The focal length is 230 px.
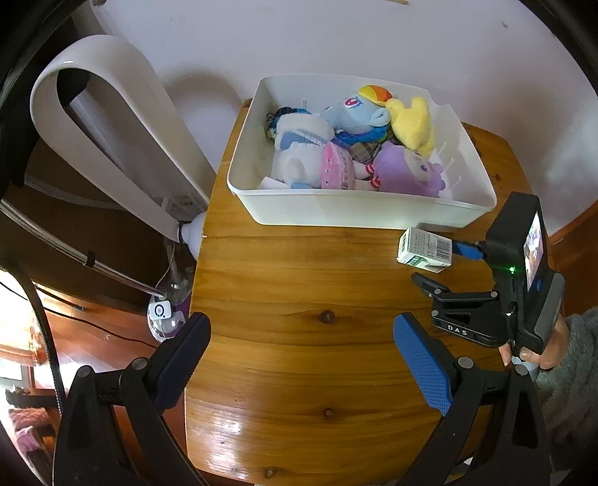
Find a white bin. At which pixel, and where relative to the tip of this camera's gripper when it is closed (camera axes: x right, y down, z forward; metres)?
(337,209), offset (0.040, -0.078, 0.110)

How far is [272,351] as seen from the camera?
0.239 m

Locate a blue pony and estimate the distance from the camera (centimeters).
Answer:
(354, 116), 27.0 centimeters

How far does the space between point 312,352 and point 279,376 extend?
47mm

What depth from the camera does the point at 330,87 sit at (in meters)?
0.307

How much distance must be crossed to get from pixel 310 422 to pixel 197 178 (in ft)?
1.239

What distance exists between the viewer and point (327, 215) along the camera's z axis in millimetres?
255

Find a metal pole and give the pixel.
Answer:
(74,254)

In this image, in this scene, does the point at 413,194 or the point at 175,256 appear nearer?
the point at 413,194

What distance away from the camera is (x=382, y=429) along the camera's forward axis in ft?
0.644

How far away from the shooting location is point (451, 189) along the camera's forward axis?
0.963ft

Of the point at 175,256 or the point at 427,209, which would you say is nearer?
the point at 427,209

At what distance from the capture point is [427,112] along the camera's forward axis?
23.6 centimetres

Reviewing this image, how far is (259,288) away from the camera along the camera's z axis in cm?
26.9

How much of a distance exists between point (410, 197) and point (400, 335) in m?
0.152

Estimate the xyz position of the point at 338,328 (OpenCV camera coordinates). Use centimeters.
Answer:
(4.4, 8.9, 24.6)

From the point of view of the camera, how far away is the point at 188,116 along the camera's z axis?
0.397 m

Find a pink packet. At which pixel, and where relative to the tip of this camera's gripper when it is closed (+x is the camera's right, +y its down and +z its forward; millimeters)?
(338, 168), offset (45, -129, 120)

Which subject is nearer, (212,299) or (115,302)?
(212,299)

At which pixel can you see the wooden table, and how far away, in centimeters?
[299, 298], 26.2 centimeters

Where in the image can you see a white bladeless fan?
(111, 131)

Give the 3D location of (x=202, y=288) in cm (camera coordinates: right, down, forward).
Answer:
(-12.2, 4.9, 26.7)

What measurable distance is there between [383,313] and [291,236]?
147 mm
